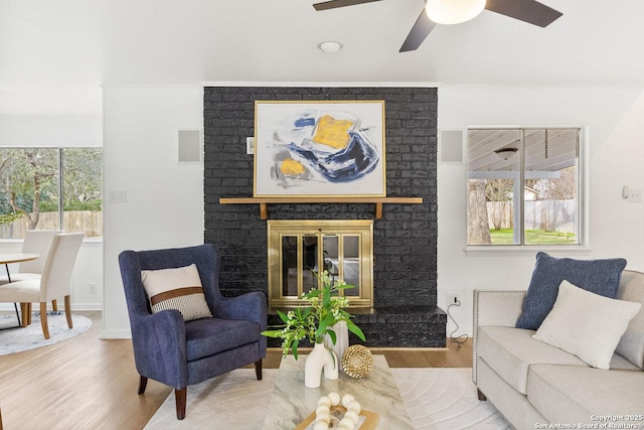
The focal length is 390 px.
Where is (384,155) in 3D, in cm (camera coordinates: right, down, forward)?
(58, -55, 360)

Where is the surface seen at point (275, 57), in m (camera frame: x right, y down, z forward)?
(-0.36, -1.22, 3.03)

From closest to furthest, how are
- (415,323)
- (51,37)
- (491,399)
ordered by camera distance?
1. (491,399)
2. (51,37)
3. (415,323)

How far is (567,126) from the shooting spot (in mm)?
3736

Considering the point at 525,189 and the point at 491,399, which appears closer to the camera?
the point at 491,399

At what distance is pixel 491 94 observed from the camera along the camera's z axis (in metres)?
3.72

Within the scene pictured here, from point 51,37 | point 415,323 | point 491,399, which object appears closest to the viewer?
point 491,399

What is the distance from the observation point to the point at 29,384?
8.77ft

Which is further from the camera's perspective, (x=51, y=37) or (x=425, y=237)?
(x=425, y=237)

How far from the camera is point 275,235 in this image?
3.59 m

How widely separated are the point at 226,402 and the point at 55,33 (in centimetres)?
268

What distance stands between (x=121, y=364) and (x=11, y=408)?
75 cm

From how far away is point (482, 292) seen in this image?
2.40 meters

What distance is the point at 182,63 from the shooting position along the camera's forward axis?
3141 millimetres

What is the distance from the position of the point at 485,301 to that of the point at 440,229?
140 cm

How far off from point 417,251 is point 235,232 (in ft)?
5.55

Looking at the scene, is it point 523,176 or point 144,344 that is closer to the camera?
point 144,344

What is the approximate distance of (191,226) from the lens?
3660mm

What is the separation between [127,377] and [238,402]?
38.5 inches

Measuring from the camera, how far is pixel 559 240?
3.85m

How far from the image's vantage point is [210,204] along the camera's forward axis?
3.60 m

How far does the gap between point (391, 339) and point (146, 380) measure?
6.30 ft

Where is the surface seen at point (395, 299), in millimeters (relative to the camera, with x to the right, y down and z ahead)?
(685, 783, 3613)
